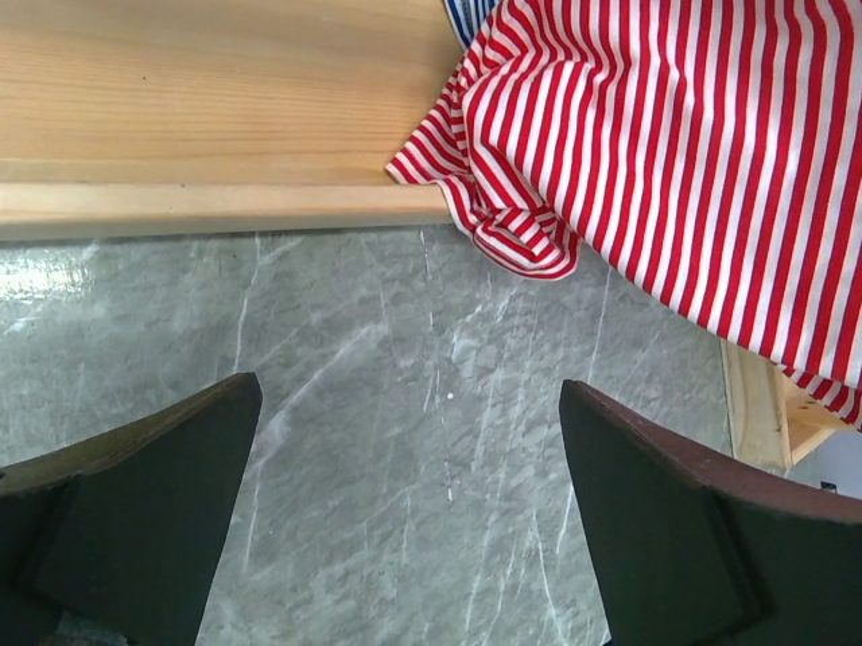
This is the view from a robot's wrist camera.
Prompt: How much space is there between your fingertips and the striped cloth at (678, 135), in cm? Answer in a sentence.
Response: Right now, the striped cloth at (678, 135) is 17.1cm from the gripper tips.

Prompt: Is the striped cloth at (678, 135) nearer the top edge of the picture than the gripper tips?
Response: Yes.

